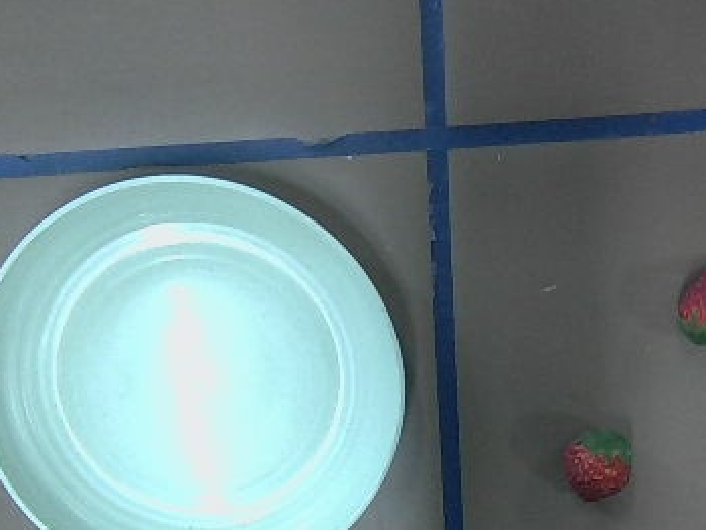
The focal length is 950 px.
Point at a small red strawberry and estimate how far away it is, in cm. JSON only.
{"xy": [595, 456], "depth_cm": 45.0}
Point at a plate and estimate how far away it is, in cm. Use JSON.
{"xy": [187, 375], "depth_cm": 45.1}
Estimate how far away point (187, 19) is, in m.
0.415
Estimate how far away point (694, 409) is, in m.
0.471
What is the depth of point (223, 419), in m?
0.457
